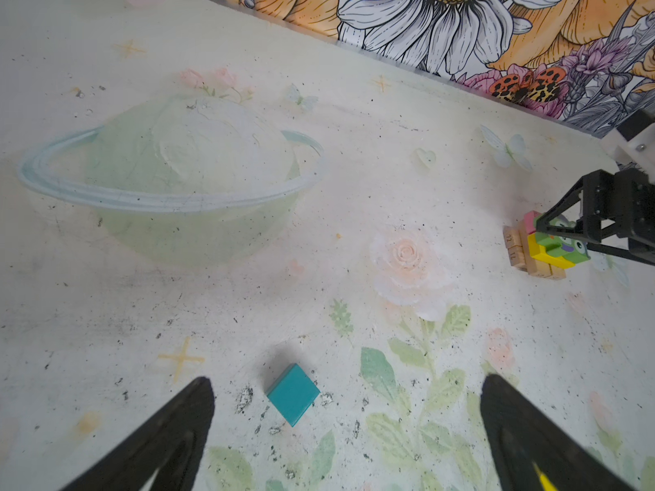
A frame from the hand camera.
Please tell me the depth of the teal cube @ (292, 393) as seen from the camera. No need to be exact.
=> The camera is 21 centimetres from the teal cube @ (292, 393).
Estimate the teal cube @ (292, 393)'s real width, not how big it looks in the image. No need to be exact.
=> Around 3 centimetres across.
